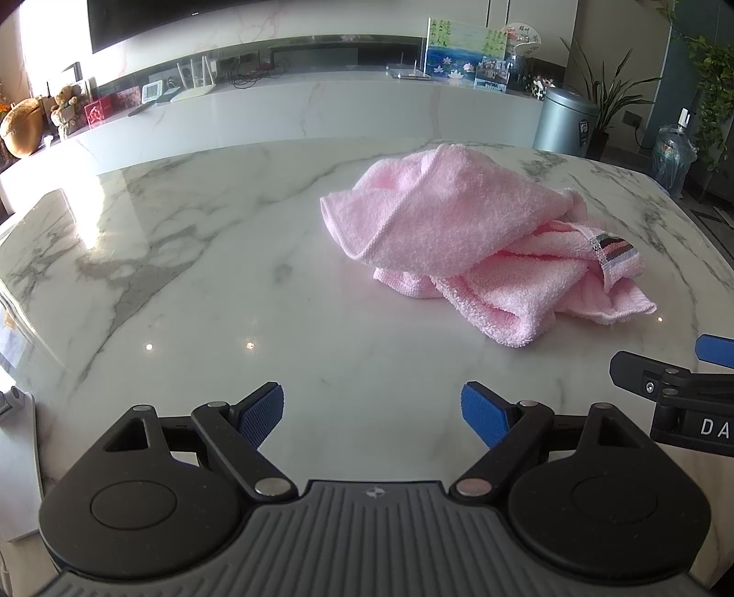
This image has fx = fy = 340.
depth reading for the surface at (236, 267) - 230 millimetres
depth reading for the surface at (243, 112) - 1098 millimetres
depth reading for the surface at (564, 115) - 981 millimetres
depth reading for the surface at (512, 105) - 1137 millimetres
depth reading for the surface at (581, 69) - 1144 millimetres
depth reading for the surface at (438, 54) - 1132 millimetres
sensor-to-surface at (293, 174) distance - 326 millimetres
